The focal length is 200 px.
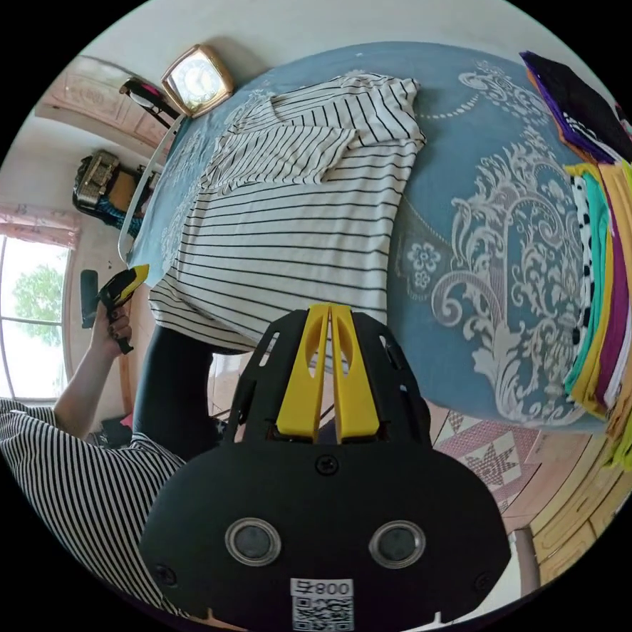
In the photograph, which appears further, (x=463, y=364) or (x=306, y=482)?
(x=463, y=364)

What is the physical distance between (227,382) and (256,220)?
1.648m

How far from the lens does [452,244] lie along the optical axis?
0.297 meters

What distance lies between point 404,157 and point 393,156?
2.4cm

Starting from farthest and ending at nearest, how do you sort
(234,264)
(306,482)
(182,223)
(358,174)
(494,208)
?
(182,223)
(234,264)
(358,174)
(494,208)
(306,482)

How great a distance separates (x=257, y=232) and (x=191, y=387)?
546 millimetres

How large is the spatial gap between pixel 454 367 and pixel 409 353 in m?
0.084

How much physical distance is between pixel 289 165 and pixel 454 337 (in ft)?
1.875

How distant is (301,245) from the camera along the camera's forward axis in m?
0.426

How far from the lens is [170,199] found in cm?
86.3

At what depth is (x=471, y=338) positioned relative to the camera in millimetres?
269

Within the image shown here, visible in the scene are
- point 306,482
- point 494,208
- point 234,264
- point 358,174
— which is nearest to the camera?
point 306,482

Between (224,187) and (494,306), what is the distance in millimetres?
827

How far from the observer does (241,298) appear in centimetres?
49.1

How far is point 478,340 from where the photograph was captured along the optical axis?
0.863ft

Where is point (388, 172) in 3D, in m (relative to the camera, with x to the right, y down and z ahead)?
(0.149, -0.303, 0.337)

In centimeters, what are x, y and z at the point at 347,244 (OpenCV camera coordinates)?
(6.1, -14.4, 38.0)

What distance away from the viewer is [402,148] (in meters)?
0.325

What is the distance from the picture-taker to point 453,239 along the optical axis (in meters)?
0.295

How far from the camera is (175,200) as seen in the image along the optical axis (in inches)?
32.45

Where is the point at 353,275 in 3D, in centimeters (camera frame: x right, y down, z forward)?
(6.9, -7.7, 36.8)

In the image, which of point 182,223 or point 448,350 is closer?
point 448,350

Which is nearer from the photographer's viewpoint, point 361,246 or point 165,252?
point 361,246
